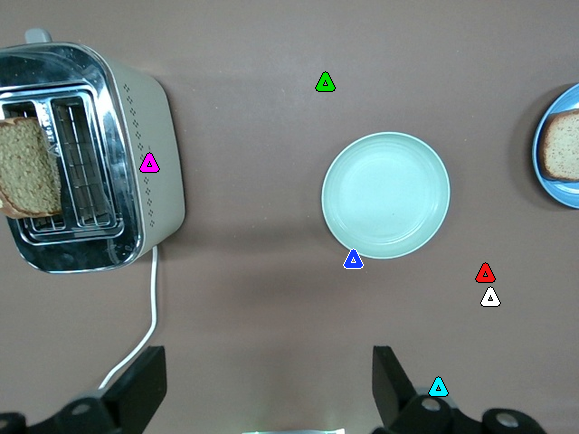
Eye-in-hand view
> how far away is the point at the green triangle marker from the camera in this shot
Roughly 53.0cm from the viewpoint.
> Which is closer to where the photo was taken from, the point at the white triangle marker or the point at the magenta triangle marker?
The point at the magenta triangle marker is the nearer one.
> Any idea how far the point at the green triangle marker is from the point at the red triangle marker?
I'd say 41.3cm.
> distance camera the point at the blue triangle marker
It's 58.8cm away.
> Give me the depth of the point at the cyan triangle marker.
The camera is 63.8cm from the point at the cyan triangle marker.
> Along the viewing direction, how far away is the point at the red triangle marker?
I'd estimate 59.1cm.
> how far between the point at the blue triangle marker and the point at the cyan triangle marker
The distance is about 29.7cm.
